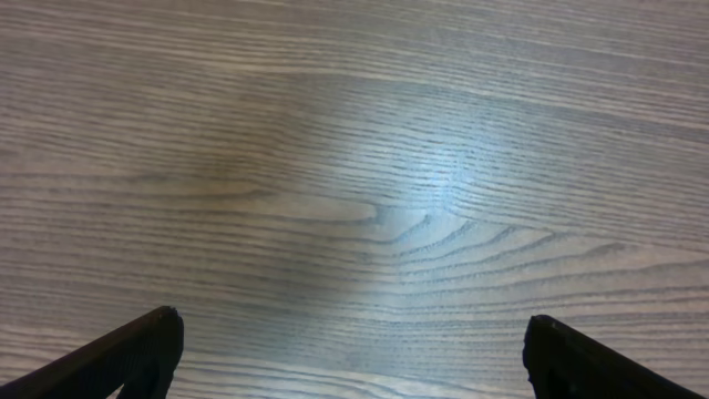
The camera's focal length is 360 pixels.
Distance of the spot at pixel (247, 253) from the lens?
254 mm
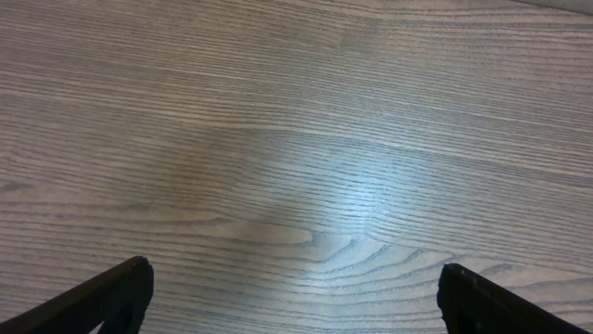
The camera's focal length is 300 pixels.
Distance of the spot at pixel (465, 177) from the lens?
282 mm
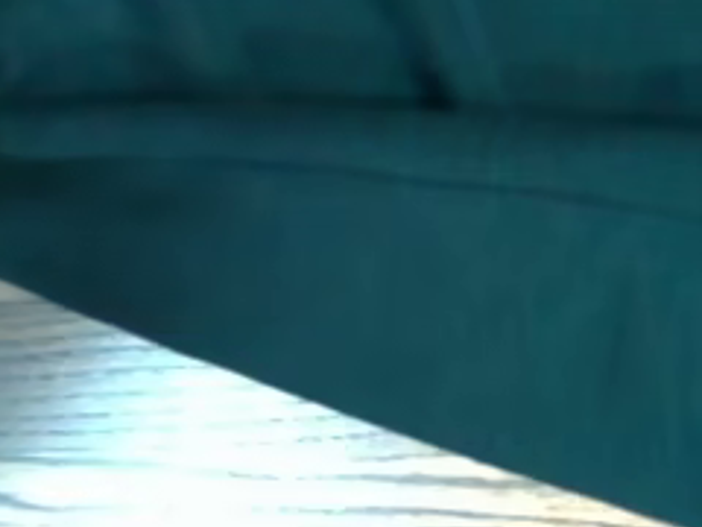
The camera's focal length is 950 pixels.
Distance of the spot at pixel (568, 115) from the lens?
249 mm
